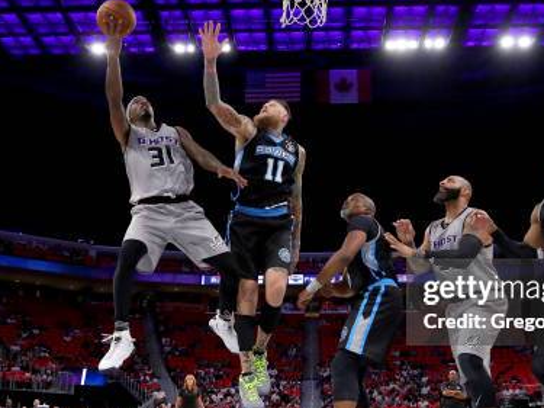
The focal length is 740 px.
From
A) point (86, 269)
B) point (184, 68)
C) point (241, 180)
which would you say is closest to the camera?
point (241, 180)

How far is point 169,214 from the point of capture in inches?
222

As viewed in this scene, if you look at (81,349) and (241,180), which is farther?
(81,349)

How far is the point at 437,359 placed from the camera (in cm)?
2993

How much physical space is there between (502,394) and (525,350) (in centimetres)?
648

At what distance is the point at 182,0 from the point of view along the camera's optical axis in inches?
829

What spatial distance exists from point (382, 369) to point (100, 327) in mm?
12613

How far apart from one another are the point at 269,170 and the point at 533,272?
155 inches

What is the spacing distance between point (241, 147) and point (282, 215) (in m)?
0.61

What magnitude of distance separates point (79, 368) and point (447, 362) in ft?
47.1

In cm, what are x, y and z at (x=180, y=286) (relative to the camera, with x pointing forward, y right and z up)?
(3381, -412, -375)

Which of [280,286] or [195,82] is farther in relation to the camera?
[195,82]

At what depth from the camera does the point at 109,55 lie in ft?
17.7

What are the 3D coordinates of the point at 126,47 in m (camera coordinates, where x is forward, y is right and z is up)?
(24.81, -4.78, 5.19)

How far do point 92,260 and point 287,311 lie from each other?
8.92 metres

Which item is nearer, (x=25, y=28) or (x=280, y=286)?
(x=280, y=286)

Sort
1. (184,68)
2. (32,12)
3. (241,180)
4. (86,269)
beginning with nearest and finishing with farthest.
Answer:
(241,180), (32,12), (184,68), (86,269)

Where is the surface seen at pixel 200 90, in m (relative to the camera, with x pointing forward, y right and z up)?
(27.97, -2.66, 4.26)

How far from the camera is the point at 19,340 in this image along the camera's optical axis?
97.3 ft

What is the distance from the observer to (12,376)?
24137mm

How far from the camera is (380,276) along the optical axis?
17.7 ft

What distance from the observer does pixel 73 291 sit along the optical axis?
3551 cm

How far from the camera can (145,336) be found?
32.5 m
